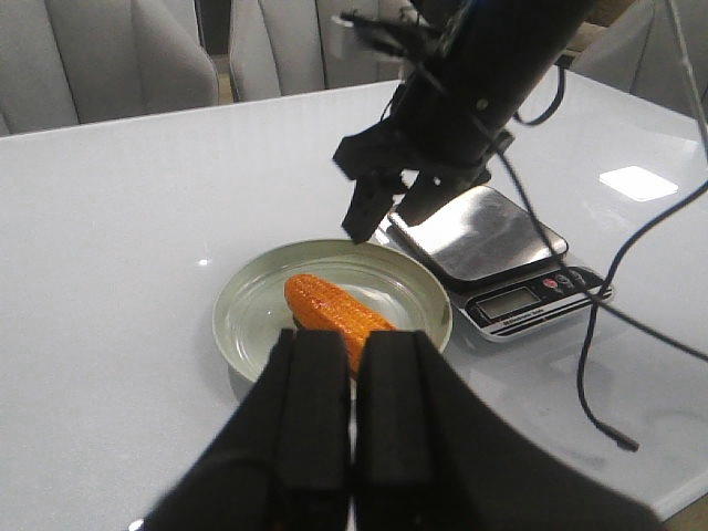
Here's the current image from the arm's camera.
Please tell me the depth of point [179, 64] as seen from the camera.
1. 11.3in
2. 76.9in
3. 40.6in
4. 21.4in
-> 3
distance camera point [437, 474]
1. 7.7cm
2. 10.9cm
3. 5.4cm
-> 1
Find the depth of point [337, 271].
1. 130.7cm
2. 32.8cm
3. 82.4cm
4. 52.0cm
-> 4
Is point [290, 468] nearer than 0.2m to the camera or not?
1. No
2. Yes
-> 2
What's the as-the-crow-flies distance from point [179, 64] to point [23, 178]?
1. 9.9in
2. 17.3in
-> 2
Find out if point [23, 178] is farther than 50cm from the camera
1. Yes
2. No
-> 1
